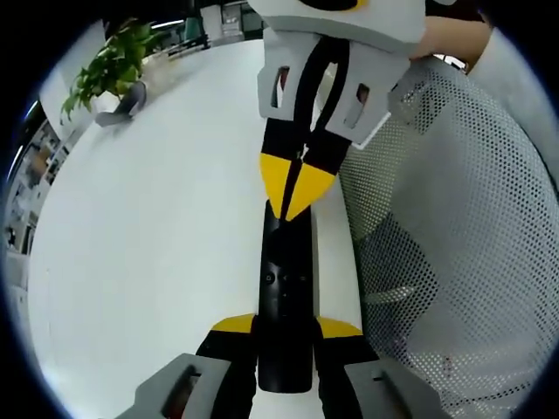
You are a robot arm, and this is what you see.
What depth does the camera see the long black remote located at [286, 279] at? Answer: 11.6 cm
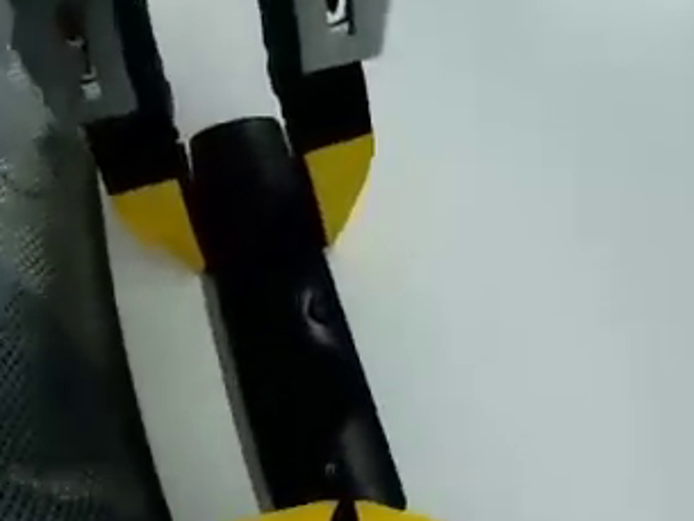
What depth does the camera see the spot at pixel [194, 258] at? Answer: 14.9 cm
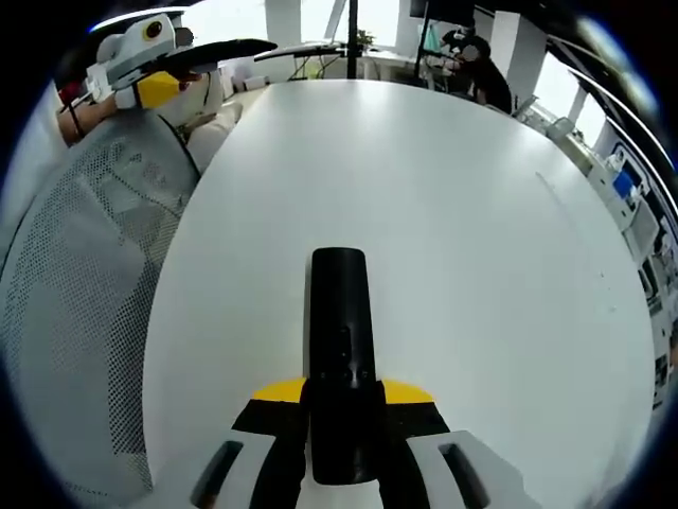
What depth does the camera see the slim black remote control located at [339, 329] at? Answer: 11.9 cm
